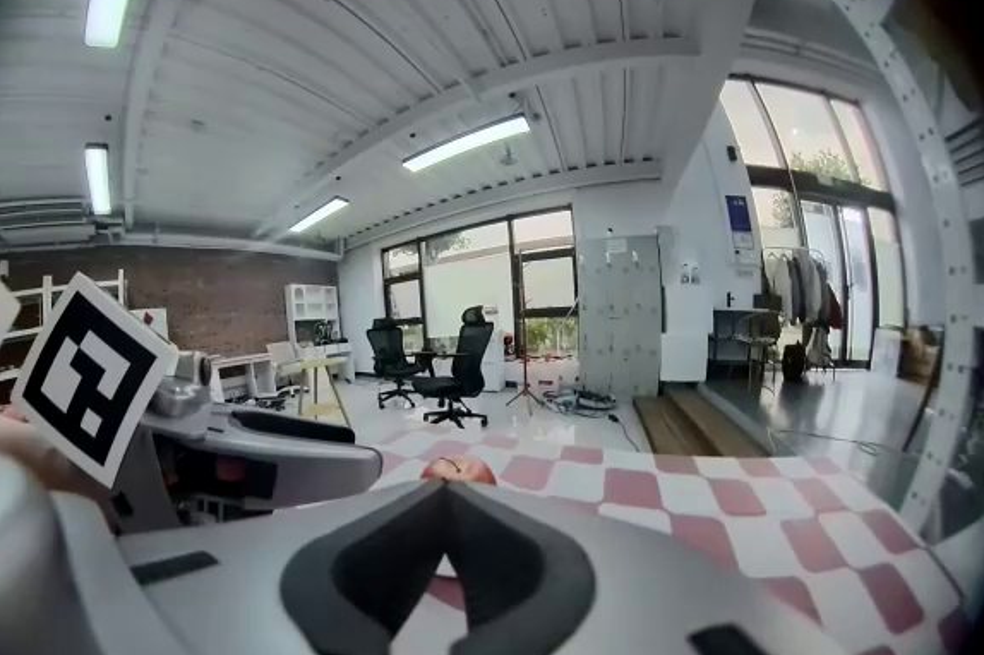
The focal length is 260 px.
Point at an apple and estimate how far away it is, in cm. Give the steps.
Location: (463, 468)
Edges: (426, 464), (493, 472)
Span in the image = sqrt((493 - 426)**2 + (472 - 464)**2) = 67 px
Real span ~ 6.9 cm
Distance = focal length * real span / span in the image = 260 * 6.9 / 67 = 26.8 cm
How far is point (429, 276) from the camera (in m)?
4.52
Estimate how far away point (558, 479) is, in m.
0.34
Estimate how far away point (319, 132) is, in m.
1.93
